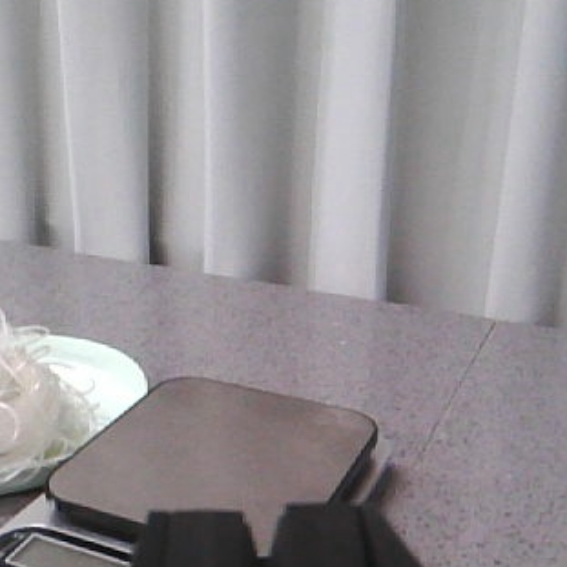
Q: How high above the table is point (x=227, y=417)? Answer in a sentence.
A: Its height is 3.5 cm.
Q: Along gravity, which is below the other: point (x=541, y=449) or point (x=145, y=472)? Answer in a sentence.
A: Point (x=541, y=449) is lower.
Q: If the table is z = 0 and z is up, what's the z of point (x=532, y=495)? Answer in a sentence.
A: Its height is 0.0 cm.
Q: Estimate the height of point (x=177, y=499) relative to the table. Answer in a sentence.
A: It's 3.5 cm up.
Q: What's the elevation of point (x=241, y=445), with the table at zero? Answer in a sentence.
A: Its height is 3.6 cm.
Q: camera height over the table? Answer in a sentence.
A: The camera is at 28.8 cm.
